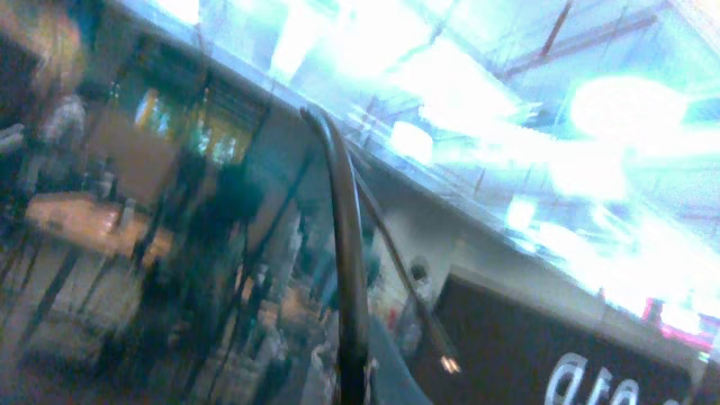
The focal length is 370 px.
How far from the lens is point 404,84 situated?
1196 mm

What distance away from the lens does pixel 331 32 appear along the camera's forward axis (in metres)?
1.063

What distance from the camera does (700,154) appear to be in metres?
1.221

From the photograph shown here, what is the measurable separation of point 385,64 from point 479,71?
0.336 meters

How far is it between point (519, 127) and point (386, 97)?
498mm

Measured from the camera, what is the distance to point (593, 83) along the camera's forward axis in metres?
1.249

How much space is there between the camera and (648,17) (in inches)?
45.54

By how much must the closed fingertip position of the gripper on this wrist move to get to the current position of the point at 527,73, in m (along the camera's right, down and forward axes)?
(0.583, -0.487, 1.175)

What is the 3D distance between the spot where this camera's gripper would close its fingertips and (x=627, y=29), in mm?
1510

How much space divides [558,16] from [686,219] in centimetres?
86.8

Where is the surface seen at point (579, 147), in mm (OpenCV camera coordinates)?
(805, -203, 1331)

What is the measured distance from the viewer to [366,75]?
1.161 meters

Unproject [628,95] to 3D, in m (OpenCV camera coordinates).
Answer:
(0.913, -0.369, 1.232)

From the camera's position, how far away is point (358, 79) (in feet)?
3.782

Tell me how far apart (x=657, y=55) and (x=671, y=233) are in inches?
25.16

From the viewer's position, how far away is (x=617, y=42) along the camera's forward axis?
1.193 meters

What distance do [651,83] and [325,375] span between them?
1555mm

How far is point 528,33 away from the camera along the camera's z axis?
1226 millimetres

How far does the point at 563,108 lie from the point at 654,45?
310 millimetres

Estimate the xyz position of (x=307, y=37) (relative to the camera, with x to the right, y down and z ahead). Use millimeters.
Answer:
(-147, -460, 1011)
